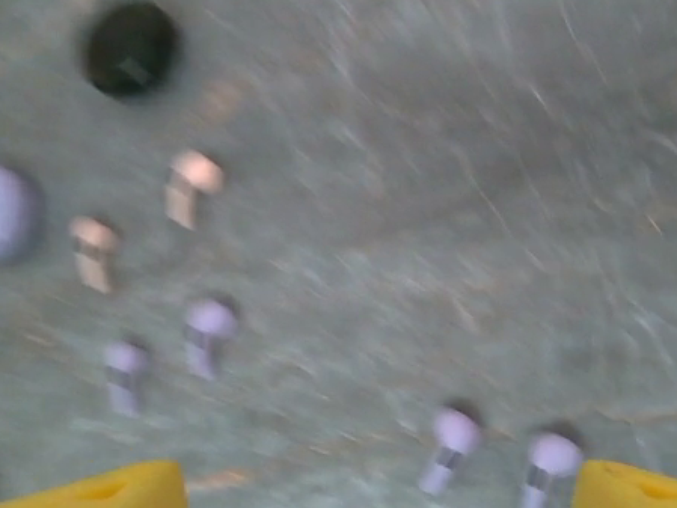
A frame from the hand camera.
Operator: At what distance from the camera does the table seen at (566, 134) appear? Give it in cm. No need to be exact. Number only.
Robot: 22
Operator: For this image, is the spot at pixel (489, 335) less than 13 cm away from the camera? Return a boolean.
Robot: false
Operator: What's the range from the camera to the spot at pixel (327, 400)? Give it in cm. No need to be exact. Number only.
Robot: 24
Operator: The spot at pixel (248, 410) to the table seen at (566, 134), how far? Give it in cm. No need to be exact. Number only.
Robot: 17
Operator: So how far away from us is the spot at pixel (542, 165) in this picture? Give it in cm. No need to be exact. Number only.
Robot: 22
